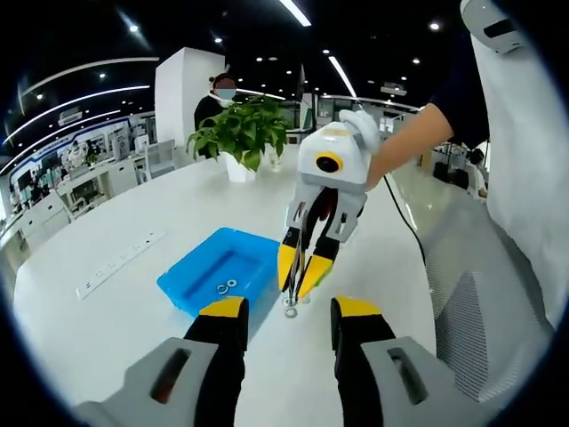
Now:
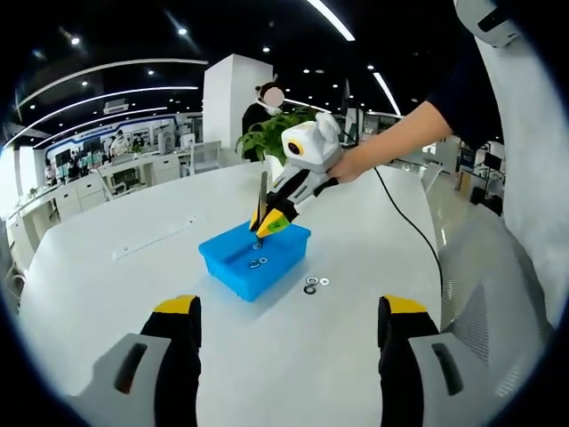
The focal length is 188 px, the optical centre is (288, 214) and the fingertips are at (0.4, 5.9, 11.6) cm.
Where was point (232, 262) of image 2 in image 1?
[195, 293]
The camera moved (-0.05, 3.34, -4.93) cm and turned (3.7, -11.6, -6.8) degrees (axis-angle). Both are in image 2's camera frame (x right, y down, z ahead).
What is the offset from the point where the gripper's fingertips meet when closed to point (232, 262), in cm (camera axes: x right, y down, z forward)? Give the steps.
Match in image 1: (195, 293)
Lens distortion: too large to triangulate
Estimated depth ≈ 32.2 cm
Right of the camera ≈ -10.1 cm
Down from the camera ≈ 8.8 cm
From the fingertips = (right, down, depth) - fingertips = (-10.1, 8.8, 32.2) - (0.4, 5.9, 11.6) = (-10.5, 2.9, 20.6) cm
Between the fingers? no
